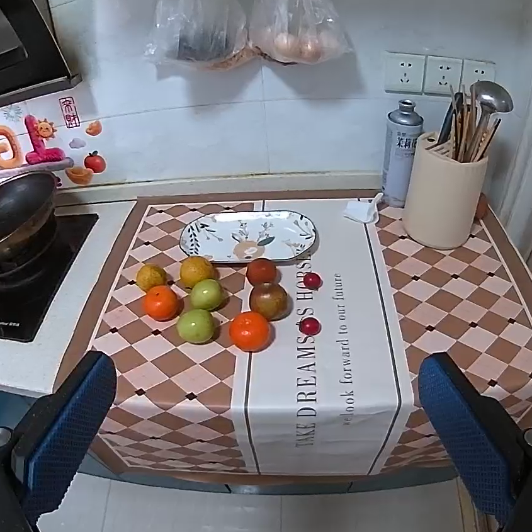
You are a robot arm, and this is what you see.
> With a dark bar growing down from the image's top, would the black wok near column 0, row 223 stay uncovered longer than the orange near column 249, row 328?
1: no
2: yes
1
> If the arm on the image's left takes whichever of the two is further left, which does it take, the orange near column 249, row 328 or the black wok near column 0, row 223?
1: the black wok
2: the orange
1
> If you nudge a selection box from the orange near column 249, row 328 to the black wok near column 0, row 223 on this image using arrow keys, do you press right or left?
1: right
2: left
2
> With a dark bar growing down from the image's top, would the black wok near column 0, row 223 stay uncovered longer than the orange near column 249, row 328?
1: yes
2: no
2
